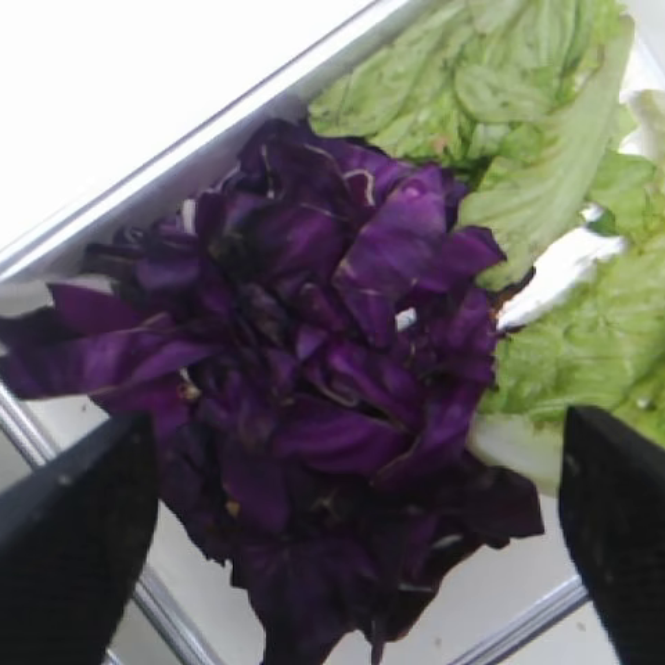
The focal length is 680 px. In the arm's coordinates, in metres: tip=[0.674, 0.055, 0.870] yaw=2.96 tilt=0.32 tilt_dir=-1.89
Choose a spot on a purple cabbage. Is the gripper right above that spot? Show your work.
Purple cabbage: pixel (302, 338)
Where the gripper would land: (348, 403)
Error right in the image ≈ -0.011 m
Error up in the image ≈ 0.015 m
Image right, in the arm's axes = (cos(yaw), sin(yaw)) = (cos(2.96), sin(2.96)) = (-0.984, 0.181)
Image up, in the arm's axes = (-sin(yaw), cos(yaw)) = (-0.181, -0.984)
Move = error right × image right + error up × image up = -0.011 × (-0.984, 0.181) + 0.015 × (-0.181, -0.984) = (0.008, -0.017) m
Goal = tip + move = (0.674, 0.055) + (0.008, -0.017) = (0.682, 0.038) m
Length of the move = √(0.008² + (-0.017)²) = 0.019 m
Lined up (within 0.02 m)? 0.019 < 0.02, so yes
